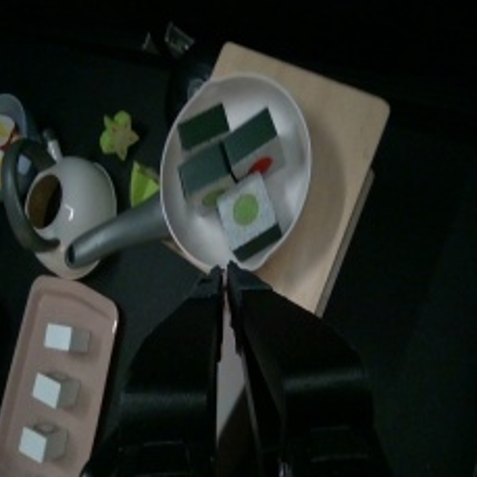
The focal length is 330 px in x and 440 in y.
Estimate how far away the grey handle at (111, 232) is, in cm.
27.8
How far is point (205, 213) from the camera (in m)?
0.272
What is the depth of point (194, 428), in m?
0.070
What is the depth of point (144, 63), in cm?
47.9
